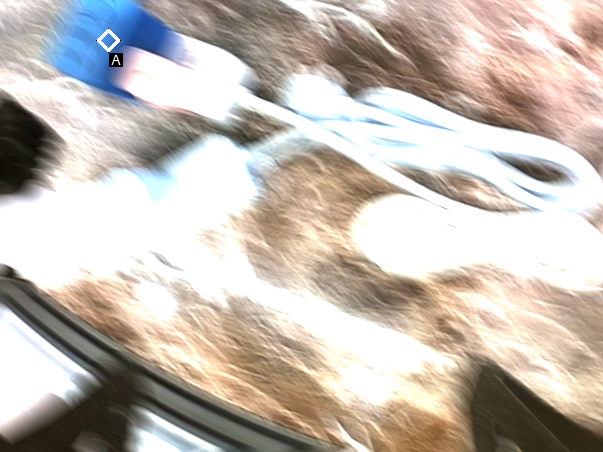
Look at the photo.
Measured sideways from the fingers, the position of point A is 120 mm left.
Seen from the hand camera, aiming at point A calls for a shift up.
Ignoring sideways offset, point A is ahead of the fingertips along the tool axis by 156 mm.
